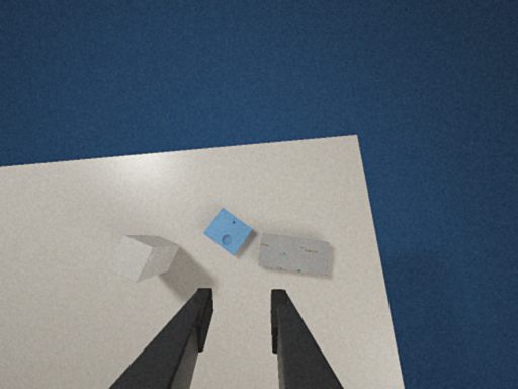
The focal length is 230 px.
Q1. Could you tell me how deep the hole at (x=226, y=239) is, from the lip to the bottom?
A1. 0.4 centimeters

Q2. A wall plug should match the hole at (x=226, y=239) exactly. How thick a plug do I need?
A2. 1.8 centimeters

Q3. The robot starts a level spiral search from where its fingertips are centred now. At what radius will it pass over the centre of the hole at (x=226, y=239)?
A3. 5.5 centimeters

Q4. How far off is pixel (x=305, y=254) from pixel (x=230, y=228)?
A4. 13.6 centimeters

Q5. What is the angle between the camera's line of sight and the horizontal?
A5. 80 deg

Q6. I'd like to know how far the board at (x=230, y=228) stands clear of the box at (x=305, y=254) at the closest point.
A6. 1.8 centimeters

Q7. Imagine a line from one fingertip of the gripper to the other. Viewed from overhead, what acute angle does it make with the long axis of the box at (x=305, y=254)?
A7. 7 deg

